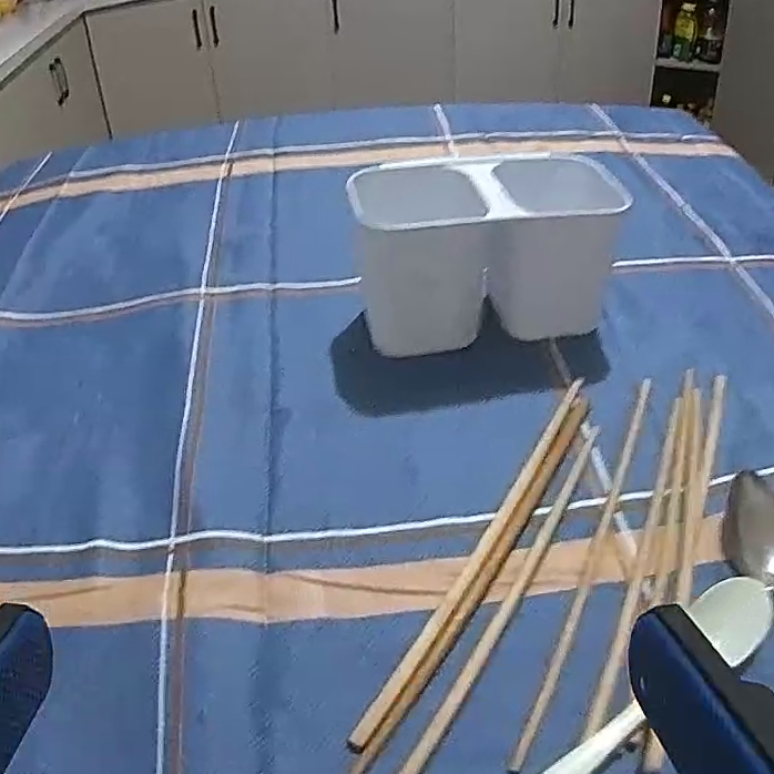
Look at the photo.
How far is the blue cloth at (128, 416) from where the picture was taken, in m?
0.382 m
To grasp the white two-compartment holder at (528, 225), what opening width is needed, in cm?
10.3 cm
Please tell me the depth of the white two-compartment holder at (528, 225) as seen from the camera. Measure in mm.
344 mm
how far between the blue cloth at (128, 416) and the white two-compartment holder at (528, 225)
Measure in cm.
24.8 cm
